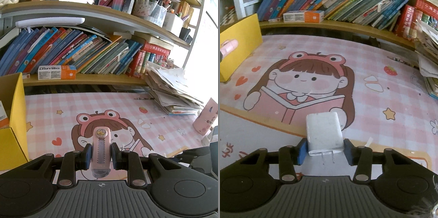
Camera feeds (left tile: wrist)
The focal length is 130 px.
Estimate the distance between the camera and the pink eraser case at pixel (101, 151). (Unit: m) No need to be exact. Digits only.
0.12
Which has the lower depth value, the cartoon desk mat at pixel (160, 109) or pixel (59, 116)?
pixel (59, 116)
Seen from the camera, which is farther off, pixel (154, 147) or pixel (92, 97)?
pixel (92, 97)
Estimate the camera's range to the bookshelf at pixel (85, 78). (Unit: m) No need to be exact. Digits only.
0.49
